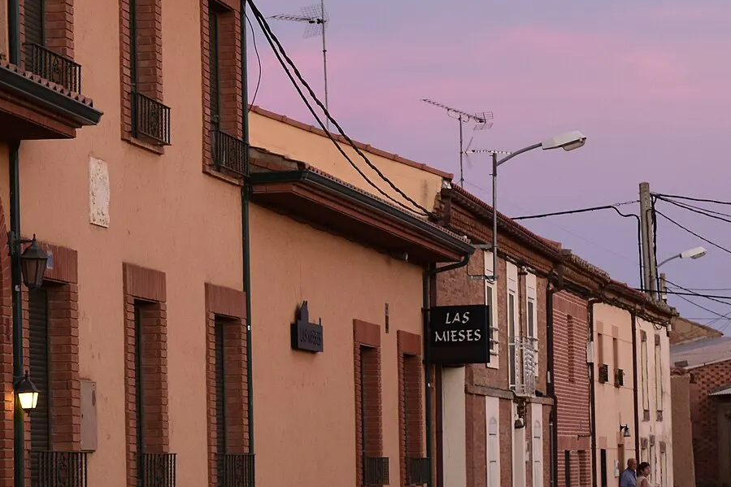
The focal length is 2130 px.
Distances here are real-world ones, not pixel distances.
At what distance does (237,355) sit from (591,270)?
2296 centimetres

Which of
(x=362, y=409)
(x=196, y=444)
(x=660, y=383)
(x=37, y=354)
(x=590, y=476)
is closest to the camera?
(x=37, y=354)

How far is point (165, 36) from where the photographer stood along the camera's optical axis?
20731 mm

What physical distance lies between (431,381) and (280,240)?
7.56 meters

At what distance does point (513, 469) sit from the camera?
35.9 m

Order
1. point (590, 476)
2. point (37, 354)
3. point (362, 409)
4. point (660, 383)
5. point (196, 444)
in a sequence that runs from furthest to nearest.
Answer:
point (660, 383) > point (590, 476) > point (362, 409) > point (196, 444) > point (37, 354)

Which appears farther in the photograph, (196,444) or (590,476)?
(590,476)

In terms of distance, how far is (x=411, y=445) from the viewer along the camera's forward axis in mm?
29670

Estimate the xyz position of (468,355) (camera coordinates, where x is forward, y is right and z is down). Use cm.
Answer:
(3033, 147, 159)

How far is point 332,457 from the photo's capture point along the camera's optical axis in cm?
2564

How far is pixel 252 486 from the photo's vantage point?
22404 millimetres

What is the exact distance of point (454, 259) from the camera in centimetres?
3141

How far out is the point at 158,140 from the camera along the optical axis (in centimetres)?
1994

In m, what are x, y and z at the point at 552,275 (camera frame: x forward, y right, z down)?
(40.90, 3.59, 0.62)

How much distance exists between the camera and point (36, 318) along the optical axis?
1766 cm

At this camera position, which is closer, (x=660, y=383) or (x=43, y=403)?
(x=43, y=403)

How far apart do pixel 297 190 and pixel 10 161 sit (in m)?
6.57

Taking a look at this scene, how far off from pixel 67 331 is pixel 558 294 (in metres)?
24.7

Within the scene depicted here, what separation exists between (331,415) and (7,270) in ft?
31.3

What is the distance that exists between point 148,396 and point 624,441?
29979 mm

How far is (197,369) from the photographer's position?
21132mm

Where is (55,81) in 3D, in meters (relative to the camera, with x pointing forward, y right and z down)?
(17.41, -2.50, -1.31)
